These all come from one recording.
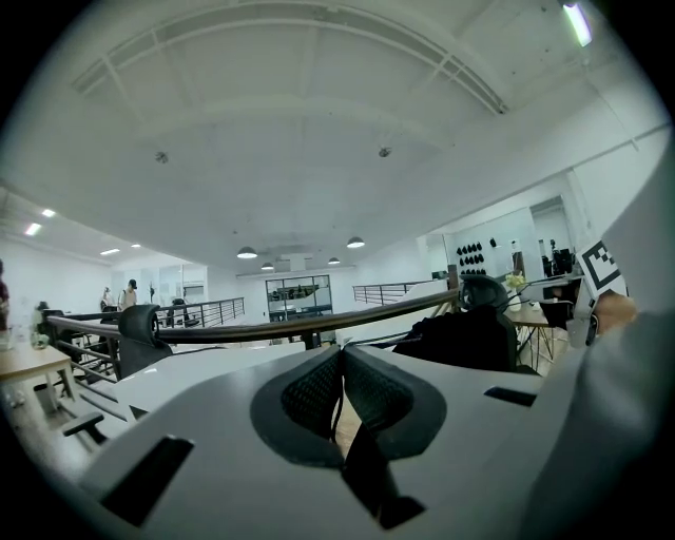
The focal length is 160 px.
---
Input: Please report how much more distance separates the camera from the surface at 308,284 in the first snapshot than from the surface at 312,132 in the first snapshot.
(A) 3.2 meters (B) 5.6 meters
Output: B
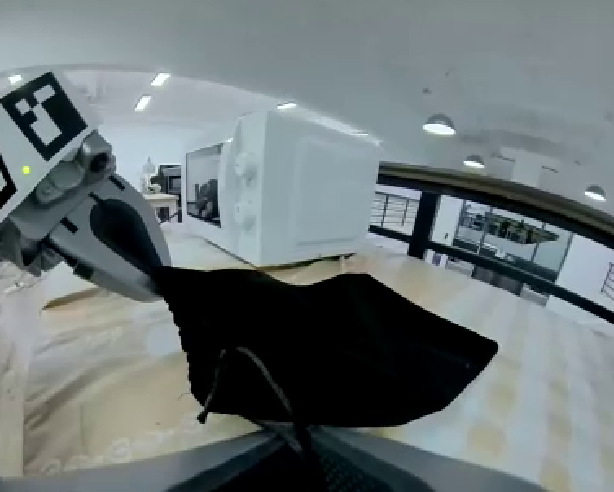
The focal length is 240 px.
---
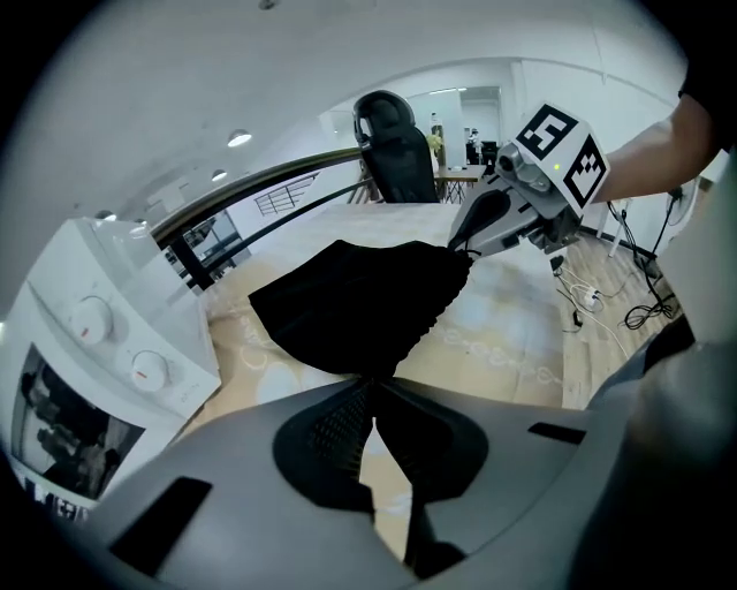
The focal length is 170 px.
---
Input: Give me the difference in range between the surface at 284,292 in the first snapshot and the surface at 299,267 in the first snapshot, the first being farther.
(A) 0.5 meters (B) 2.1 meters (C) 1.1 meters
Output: C
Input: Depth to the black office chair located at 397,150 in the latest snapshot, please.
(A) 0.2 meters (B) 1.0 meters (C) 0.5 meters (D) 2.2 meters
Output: C
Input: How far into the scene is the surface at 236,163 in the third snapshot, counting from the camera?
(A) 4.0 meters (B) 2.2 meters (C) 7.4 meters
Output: A
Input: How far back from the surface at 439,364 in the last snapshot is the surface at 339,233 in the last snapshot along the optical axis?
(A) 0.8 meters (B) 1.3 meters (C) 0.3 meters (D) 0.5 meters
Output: C
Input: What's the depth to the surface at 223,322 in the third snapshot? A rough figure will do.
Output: 0.3 meters
